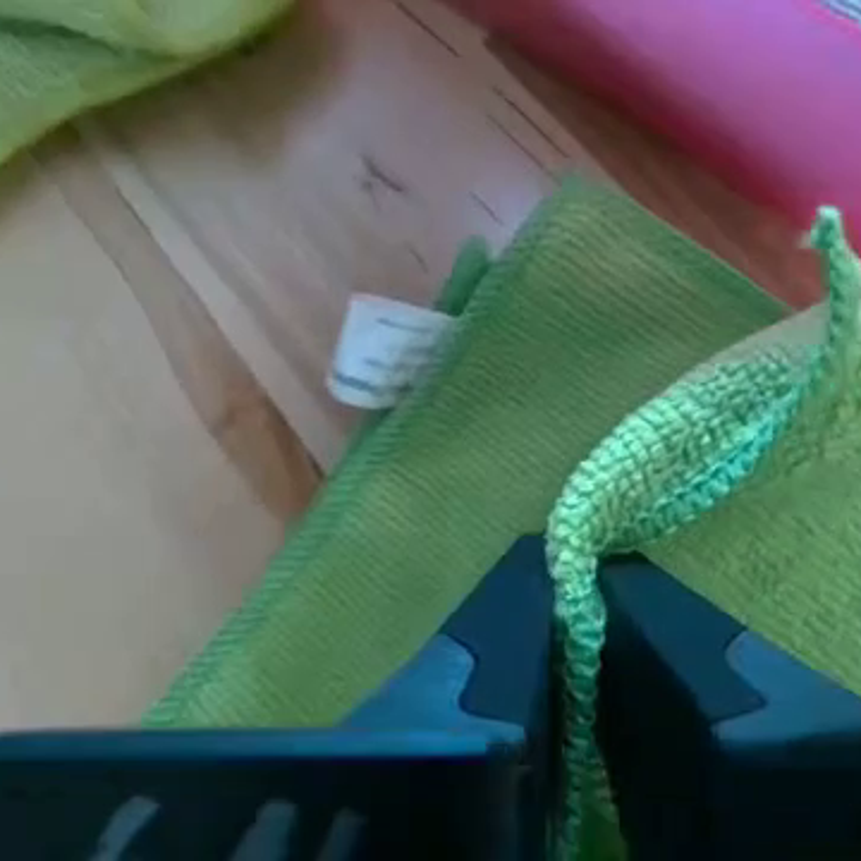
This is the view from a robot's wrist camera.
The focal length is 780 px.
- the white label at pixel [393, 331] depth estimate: 6.4 in.
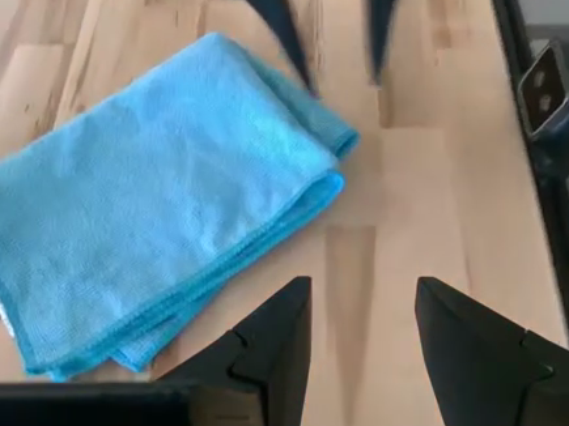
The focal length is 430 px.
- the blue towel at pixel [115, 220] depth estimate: 9.4 in.
